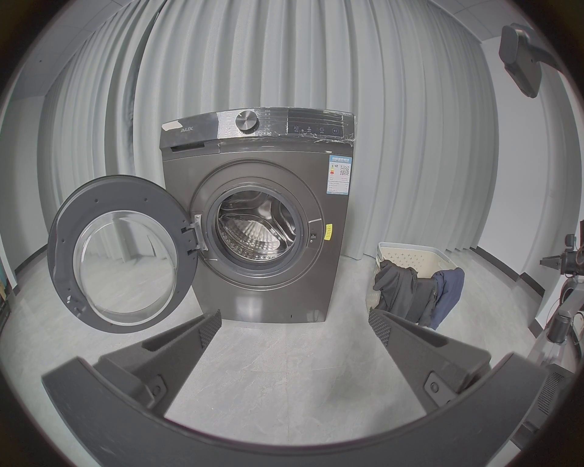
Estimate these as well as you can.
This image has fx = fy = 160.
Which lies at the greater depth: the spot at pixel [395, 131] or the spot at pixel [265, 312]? the spot at pixel [395, 131]
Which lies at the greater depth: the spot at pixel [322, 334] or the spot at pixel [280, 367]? the spot at pixel [322, 334]
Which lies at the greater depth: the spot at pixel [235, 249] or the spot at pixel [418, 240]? the spot at pixel [418, 240]
